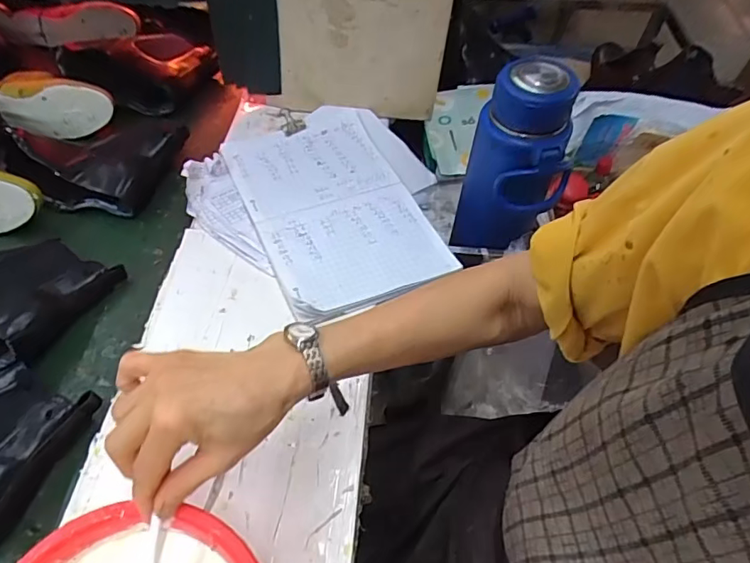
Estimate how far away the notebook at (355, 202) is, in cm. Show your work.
Edges: (306, 115), (388, 299)
Actual size ≈ 25.6 cm
Apparent size = √((388 − 306)² + (299 − 115)²) = 201 px
Focal length ≈ 510 px
Distance from the camera = focal length × actual size ÷ apparent size = 510 × 25.6 ÷ 201 = 65.0 cm
